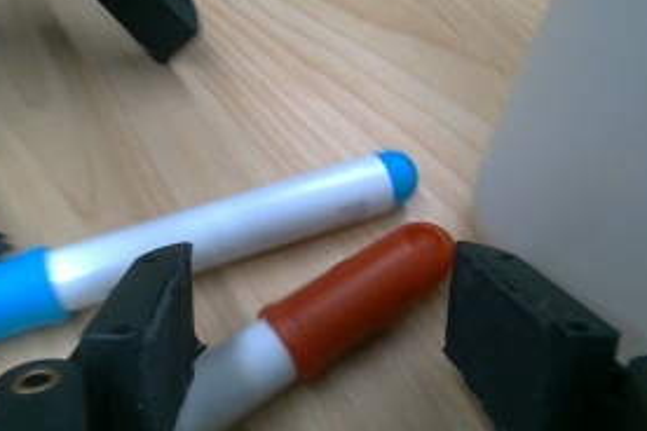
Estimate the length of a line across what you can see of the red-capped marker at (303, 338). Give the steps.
Physical span ≈ 1.6 cm
Edge pixels: (281, 301), (322, 369)
Apparent span = √((322 − 281)² + (369 − 301)²) = 79 px
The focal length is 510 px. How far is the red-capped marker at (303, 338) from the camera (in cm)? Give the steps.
Distance from the camera = focal length × physical span ÷ apparent span = 510 × 1.6 ÷ 79 = 10.3 cm
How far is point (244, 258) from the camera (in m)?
0.127
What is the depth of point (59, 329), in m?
0.117
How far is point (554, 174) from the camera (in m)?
0.084
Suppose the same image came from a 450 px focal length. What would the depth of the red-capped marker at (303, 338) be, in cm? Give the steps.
Distance from the camera = focal length × physical span ÷ apparent span = 450 × 1.6 ÷ 79 = 9.1 cm
